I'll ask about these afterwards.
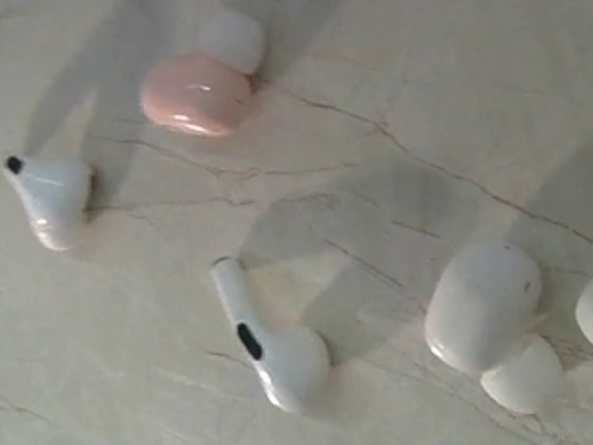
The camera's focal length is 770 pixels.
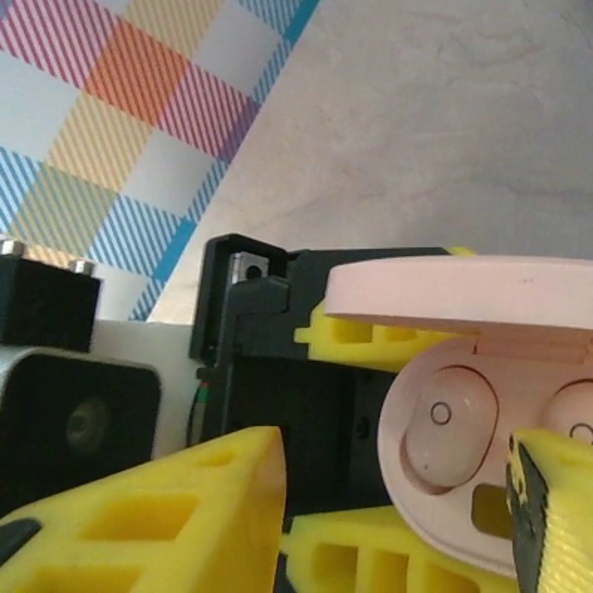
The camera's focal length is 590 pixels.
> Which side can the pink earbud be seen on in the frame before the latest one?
left
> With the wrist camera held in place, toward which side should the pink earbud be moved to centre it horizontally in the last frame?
left
